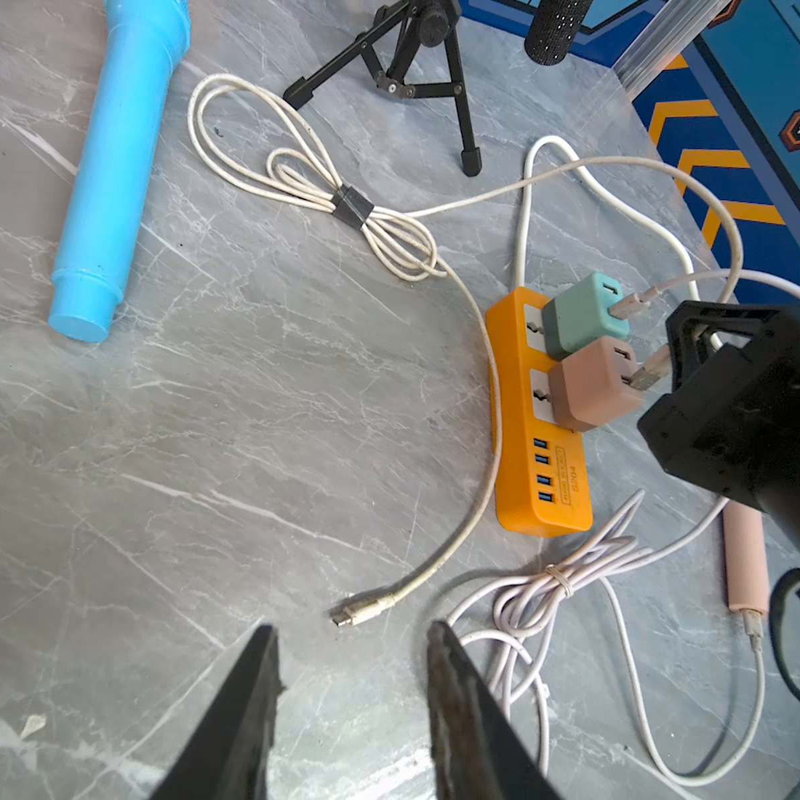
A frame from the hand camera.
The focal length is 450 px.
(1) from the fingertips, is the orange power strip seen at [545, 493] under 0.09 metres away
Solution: Nope
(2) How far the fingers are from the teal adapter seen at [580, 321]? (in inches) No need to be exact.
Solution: About 10 inches.
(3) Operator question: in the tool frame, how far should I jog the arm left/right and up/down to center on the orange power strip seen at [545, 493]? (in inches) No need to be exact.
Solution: Right by 4 inches, down by 3 inches.
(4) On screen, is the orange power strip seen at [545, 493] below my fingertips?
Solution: Nope.
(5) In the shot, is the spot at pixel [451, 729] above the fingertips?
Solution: Nope.
